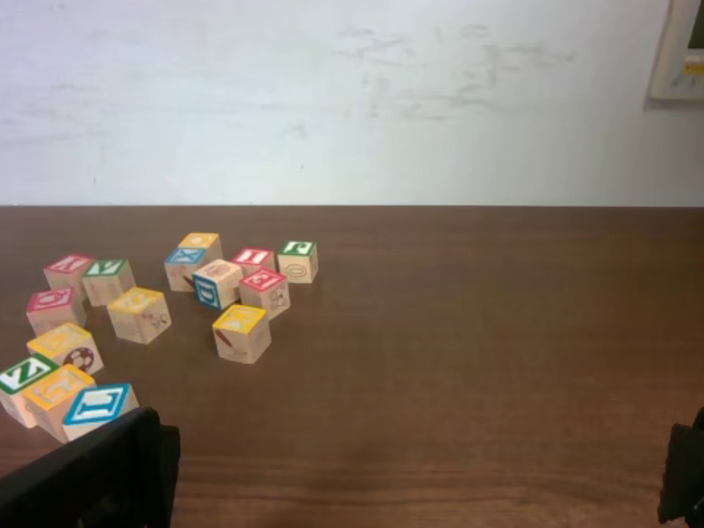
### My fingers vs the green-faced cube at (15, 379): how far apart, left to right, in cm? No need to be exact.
left by 24 cm

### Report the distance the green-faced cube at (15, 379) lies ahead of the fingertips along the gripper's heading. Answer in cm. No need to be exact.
roughly 17 cm

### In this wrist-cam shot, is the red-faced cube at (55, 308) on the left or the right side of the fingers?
left

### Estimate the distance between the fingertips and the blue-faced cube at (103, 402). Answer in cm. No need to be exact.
roughly 26 cm

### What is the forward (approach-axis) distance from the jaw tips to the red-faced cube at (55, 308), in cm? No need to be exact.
roughly 24 cm

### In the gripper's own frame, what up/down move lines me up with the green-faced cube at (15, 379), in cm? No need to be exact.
down by 12 cm

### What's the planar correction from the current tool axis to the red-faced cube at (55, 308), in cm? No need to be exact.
left by 27 cm, down by 11 cm

